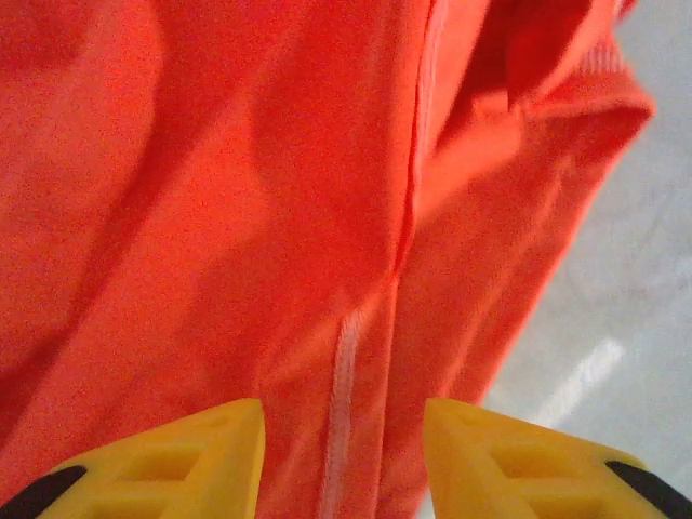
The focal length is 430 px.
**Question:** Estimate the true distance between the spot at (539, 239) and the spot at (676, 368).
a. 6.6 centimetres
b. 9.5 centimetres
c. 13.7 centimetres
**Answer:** a. 6.6 centimetres

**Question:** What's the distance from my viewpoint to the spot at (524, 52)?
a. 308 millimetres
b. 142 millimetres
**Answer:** b. 142 millimetres

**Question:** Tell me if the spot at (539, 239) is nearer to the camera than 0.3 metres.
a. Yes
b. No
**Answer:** a. Yes

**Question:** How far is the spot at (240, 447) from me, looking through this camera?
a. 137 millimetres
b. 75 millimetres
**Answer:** b. 75 millimetres

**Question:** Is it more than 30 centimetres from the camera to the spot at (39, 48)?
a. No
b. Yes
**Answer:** a. No

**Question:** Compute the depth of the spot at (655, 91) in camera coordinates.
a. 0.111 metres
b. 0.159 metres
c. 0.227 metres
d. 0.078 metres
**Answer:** b. 0.159 metres

